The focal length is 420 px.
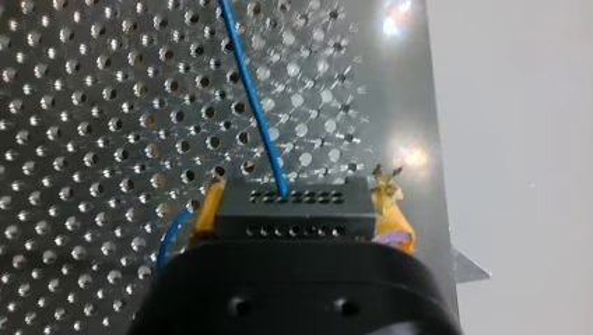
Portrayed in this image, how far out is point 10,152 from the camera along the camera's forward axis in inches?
11.03

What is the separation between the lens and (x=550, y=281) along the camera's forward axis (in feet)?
1.090

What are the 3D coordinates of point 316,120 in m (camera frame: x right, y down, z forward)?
(0.013, -0.041, 0.297)

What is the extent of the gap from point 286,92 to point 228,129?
0.047 m

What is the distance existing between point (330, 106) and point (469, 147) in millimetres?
110

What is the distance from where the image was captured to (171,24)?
0.280 meters

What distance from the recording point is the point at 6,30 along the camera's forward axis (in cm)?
27.0

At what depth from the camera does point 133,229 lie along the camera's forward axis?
29.8 centimetres

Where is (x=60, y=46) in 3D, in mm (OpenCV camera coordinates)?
(-155, -87, 276)

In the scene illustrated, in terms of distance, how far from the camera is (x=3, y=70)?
27.4 cm

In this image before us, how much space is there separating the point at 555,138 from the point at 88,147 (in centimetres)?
34.0

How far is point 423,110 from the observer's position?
303 mm

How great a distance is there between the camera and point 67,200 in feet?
0.951

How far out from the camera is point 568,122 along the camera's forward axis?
321 mm

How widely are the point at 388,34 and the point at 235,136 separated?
128 millimetres

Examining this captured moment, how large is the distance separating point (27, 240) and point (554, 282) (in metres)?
0.392

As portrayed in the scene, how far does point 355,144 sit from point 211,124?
0.335 ft

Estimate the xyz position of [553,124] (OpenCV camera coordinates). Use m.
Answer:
(0.193, -0.041, 0.320)
